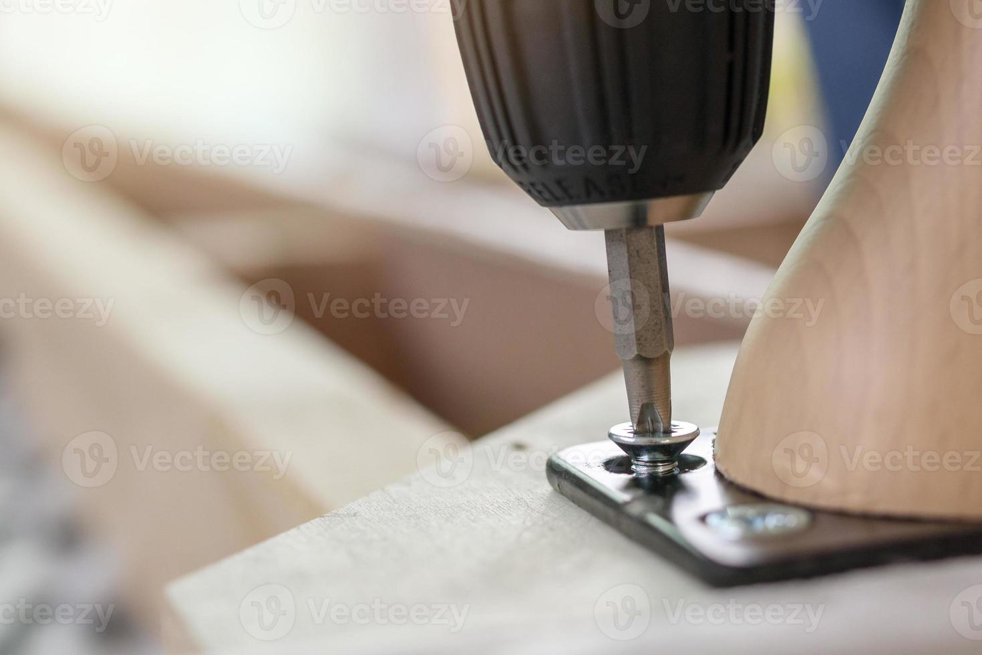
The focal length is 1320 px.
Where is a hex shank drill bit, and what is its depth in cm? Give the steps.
Position in the image: (642, 323)
Edges: (634, 229), (652, 433)
Apparent span = sqrt((652 - 634)^2 + (433 - 229)^2) = 205 px
Physical span ≈ 2.3 cm
Distance from the camera = focal length * physical span / apparent span = 1320 * 2.3 / 205 = 14.8 cm
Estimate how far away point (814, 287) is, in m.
0.144
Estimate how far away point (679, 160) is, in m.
0.142
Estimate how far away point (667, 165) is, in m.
0.142
